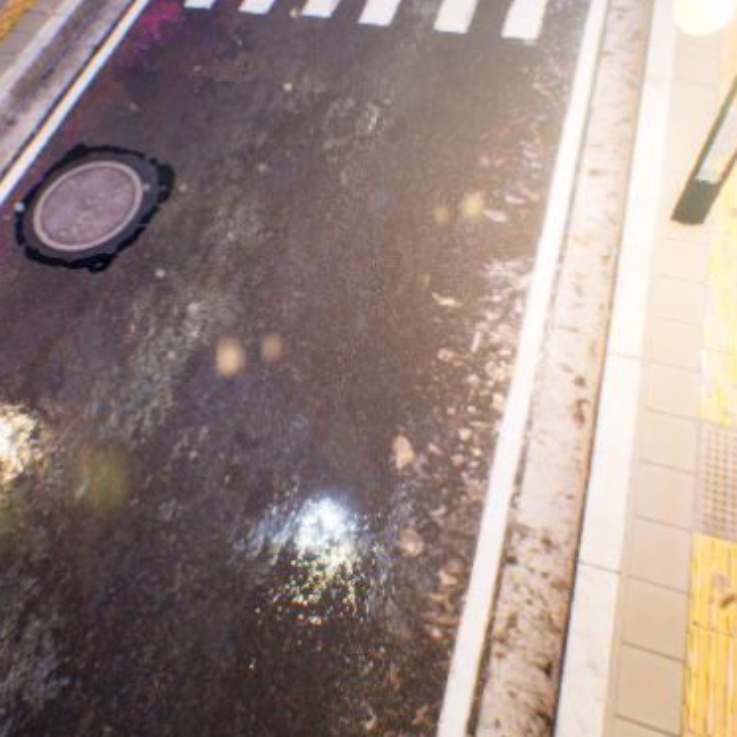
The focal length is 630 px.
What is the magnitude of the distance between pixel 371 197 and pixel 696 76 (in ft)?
10.0

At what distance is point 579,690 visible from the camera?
12.2ft

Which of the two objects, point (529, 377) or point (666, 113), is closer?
point (529, 377)

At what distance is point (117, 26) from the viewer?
6869 millimetres

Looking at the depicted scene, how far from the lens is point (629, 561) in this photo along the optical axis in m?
3.91

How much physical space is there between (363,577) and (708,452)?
2.30 m

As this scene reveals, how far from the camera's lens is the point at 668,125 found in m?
5.08

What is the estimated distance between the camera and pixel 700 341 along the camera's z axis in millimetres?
4351

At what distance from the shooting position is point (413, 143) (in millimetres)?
5623

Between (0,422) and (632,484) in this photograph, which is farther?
(0,422)

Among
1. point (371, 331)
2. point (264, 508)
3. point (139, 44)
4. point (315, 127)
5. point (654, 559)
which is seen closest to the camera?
point (654, 559)

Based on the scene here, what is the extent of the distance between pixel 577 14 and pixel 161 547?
616 cm

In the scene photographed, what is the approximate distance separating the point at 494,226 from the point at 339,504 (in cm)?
252

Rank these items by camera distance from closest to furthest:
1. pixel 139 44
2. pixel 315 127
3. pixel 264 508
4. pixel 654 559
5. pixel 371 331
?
pixel 654 559 → pixel 264 508 → pixel 371 331 → pixel 315 127 → pixel 139 44

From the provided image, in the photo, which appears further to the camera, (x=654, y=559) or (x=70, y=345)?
(x=70, y=345)

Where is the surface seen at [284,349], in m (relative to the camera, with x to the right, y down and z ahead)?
(-0.66, -0.18, 4.97)

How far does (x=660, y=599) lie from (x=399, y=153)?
13.0 feet

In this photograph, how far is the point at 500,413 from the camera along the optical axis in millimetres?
4563

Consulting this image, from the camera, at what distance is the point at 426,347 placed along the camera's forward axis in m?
4.82

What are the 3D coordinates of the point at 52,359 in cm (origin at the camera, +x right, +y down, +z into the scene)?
(-257, -10, 520)

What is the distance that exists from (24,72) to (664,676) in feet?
25.1

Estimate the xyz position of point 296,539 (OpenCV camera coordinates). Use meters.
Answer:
(-0.48, 1.09, 4.41)

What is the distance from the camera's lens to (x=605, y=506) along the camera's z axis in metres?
4.04
